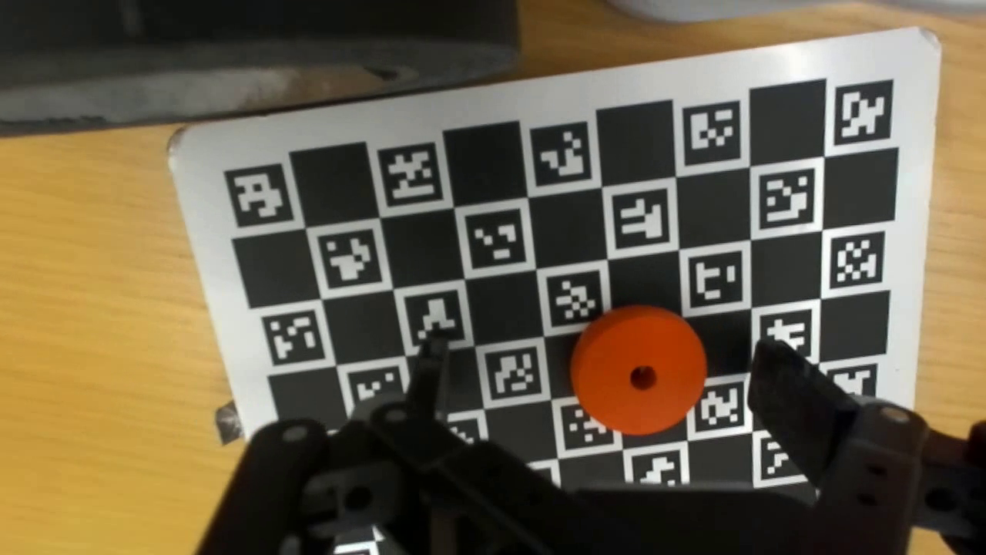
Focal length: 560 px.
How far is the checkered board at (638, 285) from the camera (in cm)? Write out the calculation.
Physical span ≈ 20.0 cm
Endpoints: (218, 343), (925, 247)
Apparent span = √((925 - 218)² + (343 - 247)²) = 713 px
Depth = focal length × physical span / apparent span = 560 × 20.0 / 713 = 15.7 cm
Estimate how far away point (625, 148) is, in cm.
14.9
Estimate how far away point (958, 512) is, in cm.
11.2
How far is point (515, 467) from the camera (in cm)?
9.1
